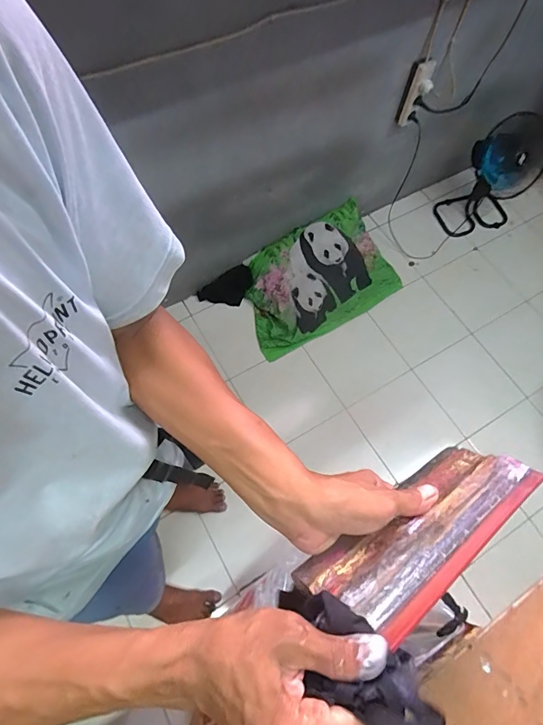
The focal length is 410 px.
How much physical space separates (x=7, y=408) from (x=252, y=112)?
36.91 inches

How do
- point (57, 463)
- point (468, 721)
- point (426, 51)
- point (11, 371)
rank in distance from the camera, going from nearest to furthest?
point (11, 371) → point (57, 463) → point (468, 721) → point (426, 51)

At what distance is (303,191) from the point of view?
4.758 ft

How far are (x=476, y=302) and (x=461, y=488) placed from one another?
137.3cm

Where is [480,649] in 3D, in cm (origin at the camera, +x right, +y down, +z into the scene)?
(24.2, 33.2, 47.6)

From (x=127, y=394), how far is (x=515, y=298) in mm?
1627

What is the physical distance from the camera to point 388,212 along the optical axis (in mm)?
1653

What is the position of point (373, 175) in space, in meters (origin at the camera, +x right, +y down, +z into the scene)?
(0.394, -0.725, 1.585)

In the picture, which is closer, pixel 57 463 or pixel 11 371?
pixel 11 371

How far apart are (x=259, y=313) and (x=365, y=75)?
2.550ft

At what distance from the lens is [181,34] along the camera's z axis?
2.673 ft

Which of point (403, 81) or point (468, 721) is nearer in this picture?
point (468, 721)

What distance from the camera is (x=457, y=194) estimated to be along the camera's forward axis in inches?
66.01

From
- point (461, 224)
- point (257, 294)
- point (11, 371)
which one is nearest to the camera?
point (11, 371)

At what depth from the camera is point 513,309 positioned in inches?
60.73

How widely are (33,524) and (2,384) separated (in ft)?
0.495

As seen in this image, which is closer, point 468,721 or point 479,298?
point 468,721

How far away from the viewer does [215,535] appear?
1217 mm

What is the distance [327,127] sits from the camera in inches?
48.32

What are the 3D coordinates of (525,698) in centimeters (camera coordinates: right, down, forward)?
(28.2, 37.2, 45.7)

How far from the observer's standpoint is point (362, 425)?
136.5 centimetres

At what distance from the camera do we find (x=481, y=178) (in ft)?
5.245

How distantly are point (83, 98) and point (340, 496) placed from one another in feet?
1.045
